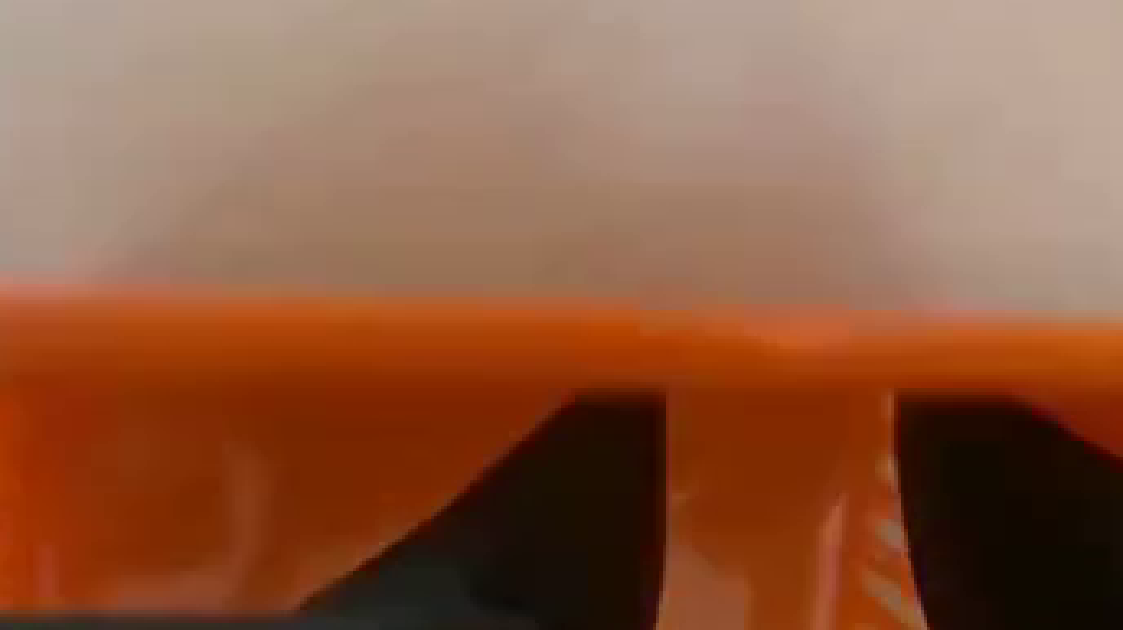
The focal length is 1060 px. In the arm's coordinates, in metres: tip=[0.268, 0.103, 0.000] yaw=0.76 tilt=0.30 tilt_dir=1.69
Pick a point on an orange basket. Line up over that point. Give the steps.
Orange basket: at (772, 540)
Where the gripper would land: (754, 388)
Error right in the picture ≈ 0.003 m
Error up in the picture ≈ -0.019 m
Picture right, in the arm's axes = (cos(yaw), sin(yaw)) = (cos(0.76), sin(0.76)) = (0.725, 0.689)
Picture up, in the arm's axes = (-sin(yaw), cos(yaw)) = (-0.689, 0.725)
Move = error right × picture right + error up × picture up = 0.003 × (0.725, 0.689) + (-0.019) × (-0.689, 0.725) = (0.015, -0.012) m
Goal = tip + move = (0.268, 0.103) + (0.015, -0.012) = (0.283, 0.091) m
Distance to move = √(0.015² + (-0.012)²) = 0.019 m
Lined up before the move (within 0.02 m)? 0.019 < 0.02, so yes
